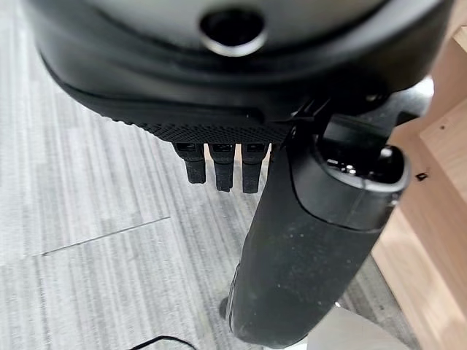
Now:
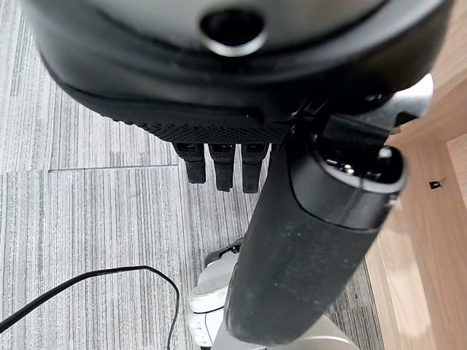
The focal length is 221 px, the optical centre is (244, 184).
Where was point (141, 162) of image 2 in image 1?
[133, 223]
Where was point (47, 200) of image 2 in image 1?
[46, 285]
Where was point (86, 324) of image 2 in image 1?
out of view
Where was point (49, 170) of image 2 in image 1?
[44, 254]
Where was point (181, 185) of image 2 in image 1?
[177, 236]
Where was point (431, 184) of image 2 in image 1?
[418, 176]
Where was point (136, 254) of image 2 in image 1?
[147, 320]
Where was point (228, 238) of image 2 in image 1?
hidden
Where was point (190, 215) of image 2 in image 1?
[193, 265]
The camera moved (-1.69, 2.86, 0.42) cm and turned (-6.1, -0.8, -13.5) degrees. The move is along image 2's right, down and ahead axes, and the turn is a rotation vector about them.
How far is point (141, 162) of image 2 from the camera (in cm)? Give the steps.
In image 1: (133, 223)
Lens distortion: small
Without the rotation = (133, 223) rotated by (6.1, 0.8, 13.5) degrees = (134, 173)
Parallax in y = 173 - 162 = 11 px
Pixels from centre = 173 - 184 = -11 px
Depth = (focal length * move down - pixels from centre * move ahead) / parallax = (221 * 2.86 - (-11) * 0.42) / 11 = (632.06 - (-4.62)) / 11 = 636.68 / 11 = 57.9 cm
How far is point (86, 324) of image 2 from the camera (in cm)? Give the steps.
In image 1: out of view, so can't triangulate
Estimated depth ~ 47.4 cm
